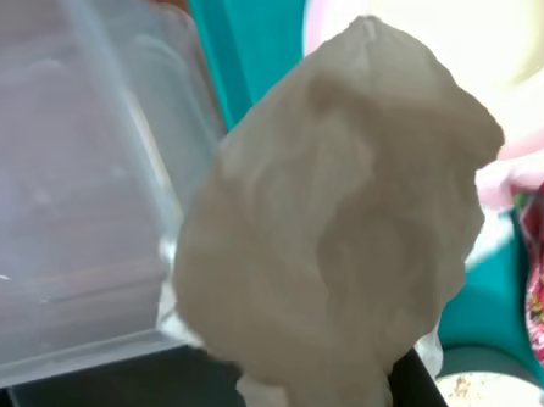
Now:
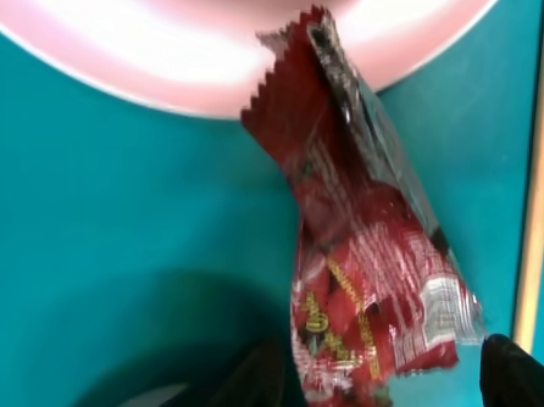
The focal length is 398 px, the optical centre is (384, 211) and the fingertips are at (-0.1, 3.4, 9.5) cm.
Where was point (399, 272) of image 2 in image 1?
out of view
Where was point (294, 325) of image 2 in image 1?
[527, 309]
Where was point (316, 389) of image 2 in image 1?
[537, 342]
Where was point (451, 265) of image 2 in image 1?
out of view
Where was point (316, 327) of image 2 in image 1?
[536, 309]
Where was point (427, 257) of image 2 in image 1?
out of view
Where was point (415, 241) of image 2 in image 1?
out of view
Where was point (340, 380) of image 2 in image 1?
out of view
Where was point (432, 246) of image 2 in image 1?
out of view
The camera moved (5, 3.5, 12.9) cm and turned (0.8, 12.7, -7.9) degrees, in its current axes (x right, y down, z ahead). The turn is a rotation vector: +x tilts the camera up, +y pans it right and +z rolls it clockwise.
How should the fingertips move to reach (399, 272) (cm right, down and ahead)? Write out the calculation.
In image 1: out of view, so can't triangulate
Depth ≈ 12.6 cm
Right of the camera = (x − centre x) × depth / focal length = (399 − 384) × 12.6 / 398 = 0.5 cm
Down from the camera = (y − centre y) × depth / focal length = (272 − 211) × 12.6 / 398 = 1.9 cm
From the fingertips = (right, down, depth) − fingertips = (0.5, 1.9, 12.6) − (-0.1, 3.4, 9.5) = (0.6, -1.5, 3.1) cm
Between the fingers? no
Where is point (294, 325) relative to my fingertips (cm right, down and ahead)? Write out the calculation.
In image 1: (527, 309)
Lens distortion: small
Without the rotation = (527, 309) rotated by (-0.8, -12.7, 7.9) degrees = (420, 322)
Disparity in x = 420 − 294 = 126 px
Pixels from centre = 420 − 384 = 36 px
Depth = (focal length × move right − pixels from centre × move ahead) / disparity = (398 × 5 − 36 × 12.9) / 126 = (1990 − 464.4) / 126 = 1525.6 / 126 = 12.1 cm
Right of the camera = (x − centre x) × depth / focal length = (294 − 384) × 12.1 / 398 = -2.7 cm
Down from the camera = (y − centre y) × depth / focal length = (325 − 211) × 12.1 / 398 = 3.5 cm
From the fingertips = (right, down, depth) − fingertips = (-2.7, 3.5, 12.1) − (-0.1, 3.4, 9.5) = (-2.6, 0.1, 2.6) cm
Between the fingers? no
